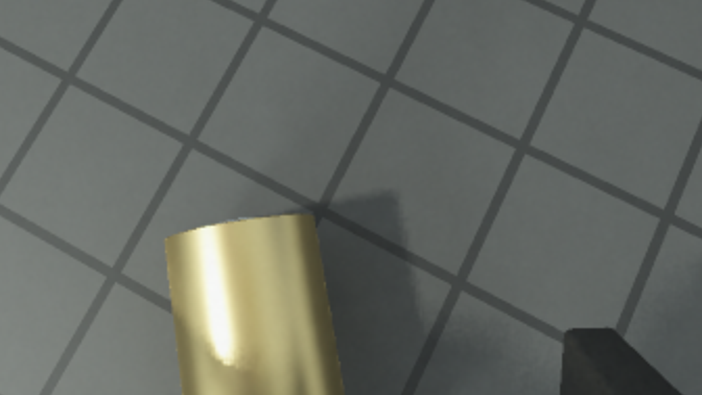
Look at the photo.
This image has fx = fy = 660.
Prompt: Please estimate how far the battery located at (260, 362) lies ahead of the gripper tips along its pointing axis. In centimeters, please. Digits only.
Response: 1.5

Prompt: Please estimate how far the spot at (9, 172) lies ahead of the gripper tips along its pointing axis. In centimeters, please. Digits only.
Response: 6.6

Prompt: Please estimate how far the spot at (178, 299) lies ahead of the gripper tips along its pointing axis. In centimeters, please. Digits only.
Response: 2.6

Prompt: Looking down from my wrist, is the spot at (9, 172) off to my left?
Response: Yep.

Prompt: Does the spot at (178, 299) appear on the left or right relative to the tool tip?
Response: left

